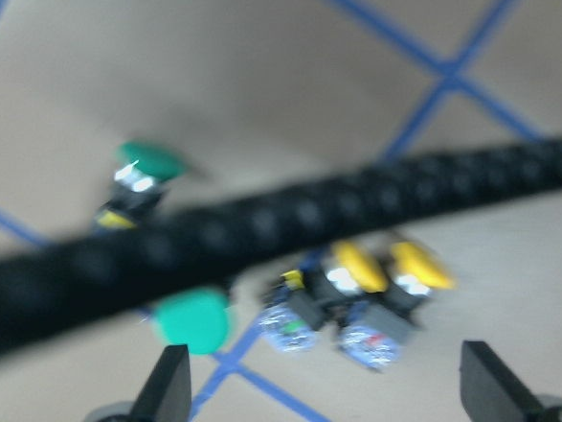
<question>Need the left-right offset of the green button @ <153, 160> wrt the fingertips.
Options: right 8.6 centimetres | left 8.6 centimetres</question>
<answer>left 8.6 centimetres</answer>
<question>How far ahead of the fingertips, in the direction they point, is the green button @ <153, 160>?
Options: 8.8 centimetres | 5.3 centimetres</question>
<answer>8.8 centimetres</answer>
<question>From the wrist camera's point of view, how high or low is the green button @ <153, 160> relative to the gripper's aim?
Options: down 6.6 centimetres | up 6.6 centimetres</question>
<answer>up 6.6 centimetres</answer>
